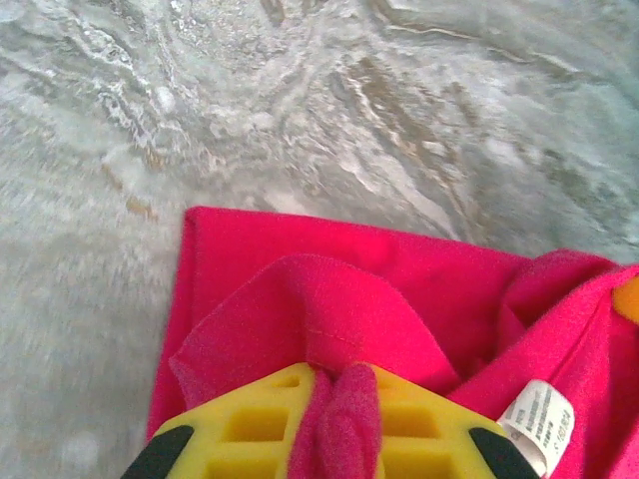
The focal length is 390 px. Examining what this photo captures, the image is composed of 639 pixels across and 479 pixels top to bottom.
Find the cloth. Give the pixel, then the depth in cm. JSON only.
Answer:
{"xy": [399, 279], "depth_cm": 16.9}

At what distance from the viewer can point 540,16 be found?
0.974ft

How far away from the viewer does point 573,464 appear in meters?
0.113

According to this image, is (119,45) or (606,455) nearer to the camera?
(606,455)

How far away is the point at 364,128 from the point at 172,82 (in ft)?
0.302

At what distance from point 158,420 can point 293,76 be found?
0.500ft

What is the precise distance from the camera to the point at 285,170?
17.3cm

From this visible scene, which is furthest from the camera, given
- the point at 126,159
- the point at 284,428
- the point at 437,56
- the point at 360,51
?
the point at 437,56

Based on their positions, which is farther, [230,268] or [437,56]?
[437,56]

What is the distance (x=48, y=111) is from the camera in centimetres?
13.2

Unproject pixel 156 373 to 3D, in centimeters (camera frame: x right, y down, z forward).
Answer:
(-5.9, 4.7, 13.7)

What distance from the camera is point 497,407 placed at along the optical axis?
108 millimetres

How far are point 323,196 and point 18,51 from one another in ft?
0.402

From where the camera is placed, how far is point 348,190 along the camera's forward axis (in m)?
0.188

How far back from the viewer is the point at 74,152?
0.441 feet

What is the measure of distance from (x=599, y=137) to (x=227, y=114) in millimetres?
305

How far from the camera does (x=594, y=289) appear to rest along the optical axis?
152 millimetres

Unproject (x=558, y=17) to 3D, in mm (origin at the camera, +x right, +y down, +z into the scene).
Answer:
(188, -178, 310)
